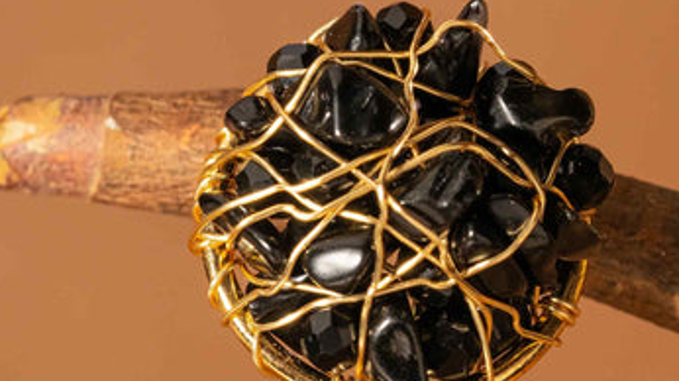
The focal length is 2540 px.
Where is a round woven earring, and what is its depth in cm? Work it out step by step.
Position in the image: (399, 213)
Opposite edges: (281, 378), (509, 59)
Apparent size = √((509 − 281)² + (378 − 59)²) = 392 px
Physical size ≈ 2.3 cm
Depth = focal length × physical size ÷ apparent size = 2540 × 2.3 ÷ 392 = 14.9 cm
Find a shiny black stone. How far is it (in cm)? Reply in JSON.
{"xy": [530, 110], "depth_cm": 15.3}
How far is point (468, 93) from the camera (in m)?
0.155
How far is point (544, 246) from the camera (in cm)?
15.1
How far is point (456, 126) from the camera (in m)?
0.151
